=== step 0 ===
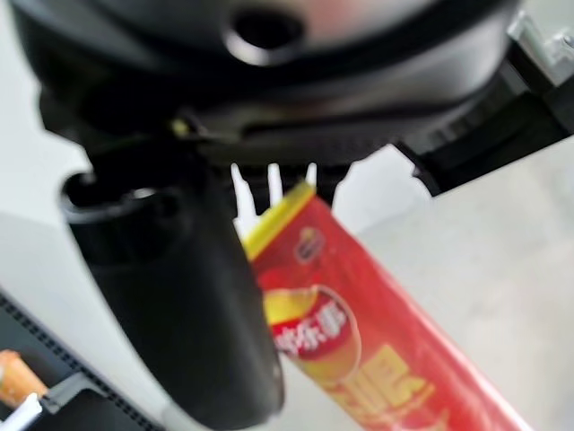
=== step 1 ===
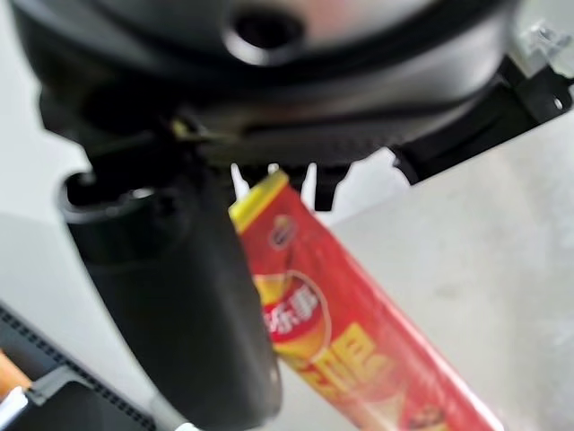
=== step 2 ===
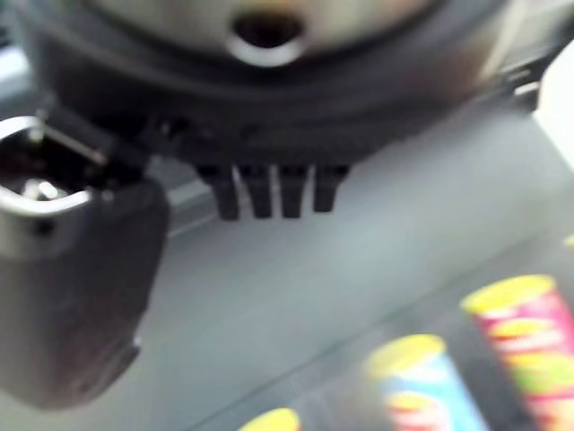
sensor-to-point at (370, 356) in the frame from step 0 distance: 11 centimeters
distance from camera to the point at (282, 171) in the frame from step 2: 9 centimeters
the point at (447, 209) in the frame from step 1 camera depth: 39 centimeters
